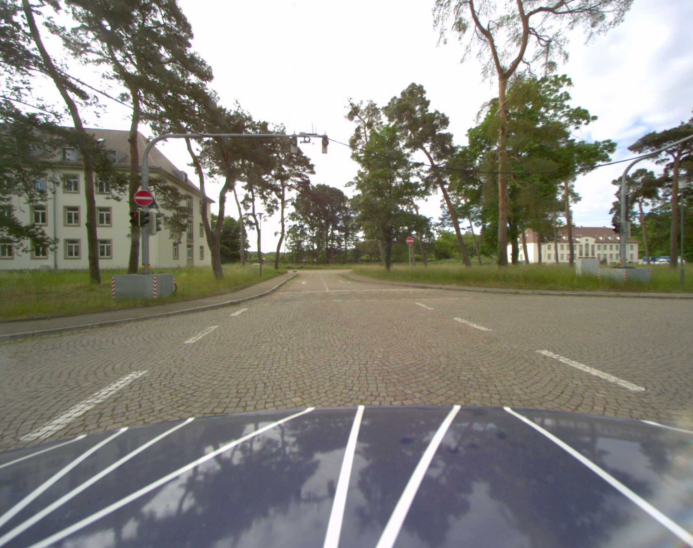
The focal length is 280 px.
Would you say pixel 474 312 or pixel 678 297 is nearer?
pixel 474 312

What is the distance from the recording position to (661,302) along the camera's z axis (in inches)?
437

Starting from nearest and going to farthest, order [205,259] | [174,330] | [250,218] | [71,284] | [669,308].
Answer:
[174,330] → [669,308] → [71,284] → [250,218] → [205,259]

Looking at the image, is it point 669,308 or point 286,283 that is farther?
point 286,283

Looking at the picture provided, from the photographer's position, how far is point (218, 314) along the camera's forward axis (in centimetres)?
998

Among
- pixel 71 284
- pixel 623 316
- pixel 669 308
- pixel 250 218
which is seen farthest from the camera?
pixel 250 218

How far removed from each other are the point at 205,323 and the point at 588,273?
17.8 meters

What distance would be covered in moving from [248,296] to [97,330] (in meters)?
6.70

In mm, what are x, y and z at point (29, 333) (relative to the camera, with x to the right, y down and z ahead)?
(-7662, 1426, 7392)

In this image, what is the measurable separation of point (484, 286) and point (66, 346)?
17.2 m

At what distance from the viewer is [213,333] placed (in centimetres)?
706

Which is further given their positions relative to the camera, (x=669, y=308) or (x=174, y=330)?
(x=669, y=308)

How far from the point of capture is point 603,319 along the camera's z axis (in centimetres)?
785

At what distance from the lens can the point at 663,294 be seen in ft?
40.8

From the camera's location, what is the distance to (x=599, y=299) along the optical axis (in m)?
12.3

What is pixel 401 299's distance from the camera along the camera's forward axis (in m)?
12.8

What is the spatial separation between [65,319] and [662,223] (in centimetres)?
9026

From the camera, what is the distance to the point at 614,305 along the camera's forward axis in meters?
10.2

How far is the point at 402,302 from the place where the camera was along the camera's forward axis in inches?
463

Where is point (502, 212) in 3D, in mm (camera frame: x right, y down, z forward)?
(11010, -4339, 19252)

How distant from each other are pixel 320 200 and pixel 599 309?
31878 millimetres

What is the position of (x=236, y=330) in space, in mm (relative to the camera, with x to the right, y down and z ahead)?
(-2663, 1372, 7119)

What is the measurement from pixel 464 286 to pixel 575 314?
8.27 meters
